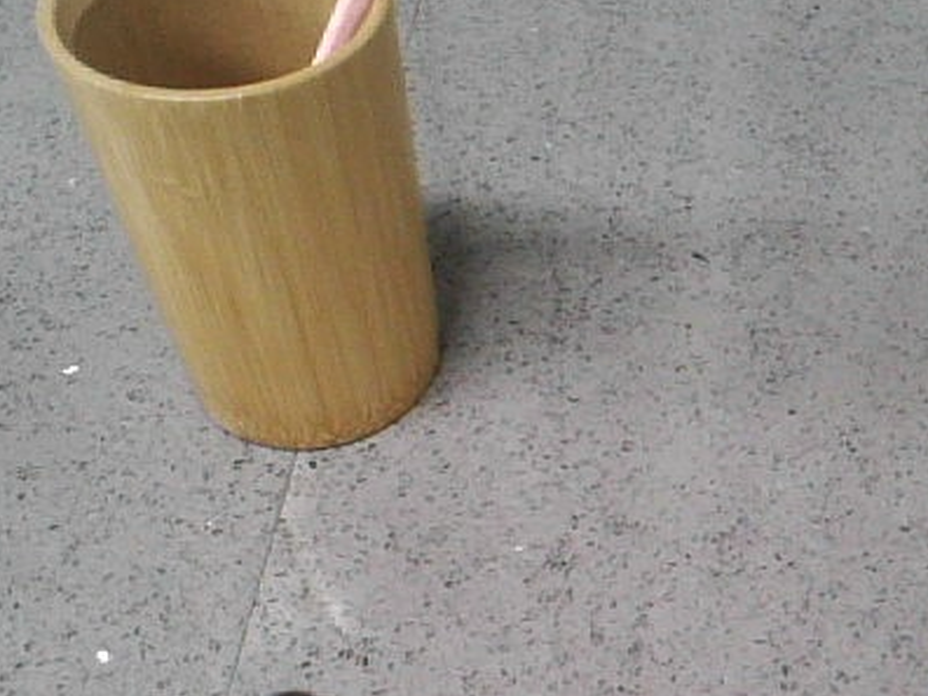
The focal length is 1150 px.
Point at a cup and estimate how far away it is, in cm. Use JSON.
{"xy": [258, 172], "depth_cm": 26.9}
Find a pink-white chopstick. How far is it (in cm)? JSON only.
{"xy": [348, 10], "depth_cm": 27.6}
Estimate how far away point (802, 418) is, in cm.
36.8
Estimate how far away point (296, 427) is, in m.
0.347
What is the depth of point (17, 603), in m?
0.328
